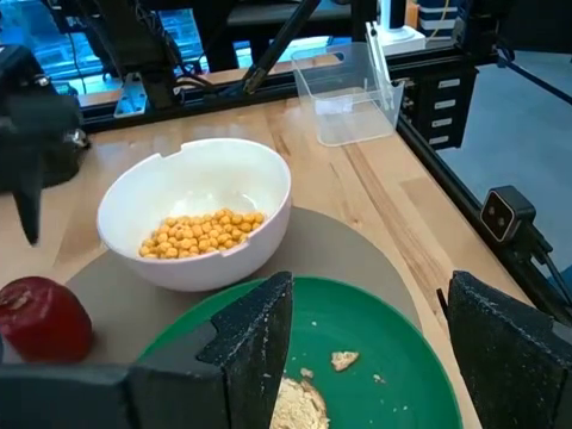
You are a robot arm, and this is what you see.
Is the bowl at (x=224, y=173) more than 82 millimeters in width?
yes

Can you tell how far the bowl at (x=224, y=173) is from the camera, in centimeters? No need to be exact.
44 centimeters

